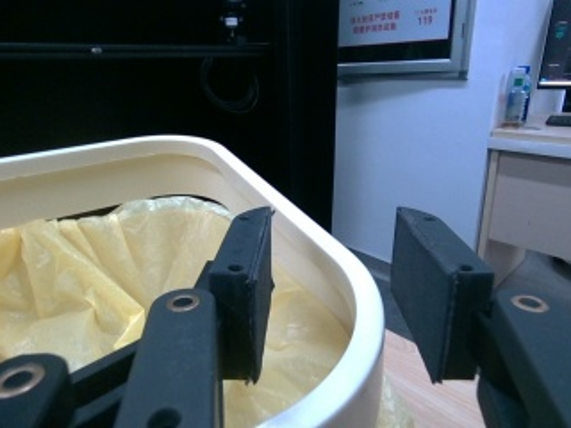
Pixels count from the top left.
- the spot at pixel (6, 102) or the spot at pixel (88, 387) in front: The spot at pixel (88, 387)
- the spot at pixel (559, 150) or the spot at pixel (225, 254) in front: The spot at pixel (225, 254)
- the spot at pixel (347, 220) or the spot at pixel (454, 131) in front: The spot at pixel (454, 131)
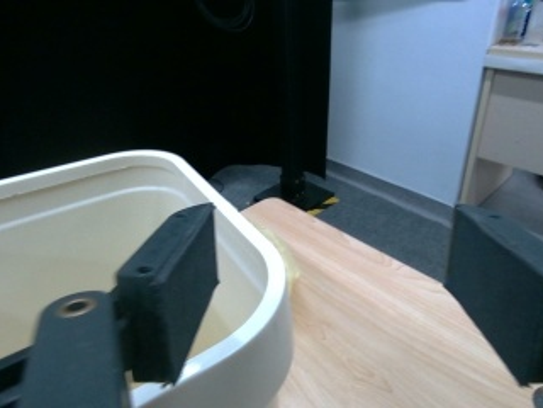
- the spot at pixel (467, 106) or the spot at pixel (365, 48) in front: The spot at pixel (467, 106)
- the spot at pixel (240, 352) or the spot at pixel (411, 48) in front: The spot at pixel (240, 352)
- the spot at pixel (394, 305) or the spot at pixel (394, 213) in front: The spot at pixel (394, 305)
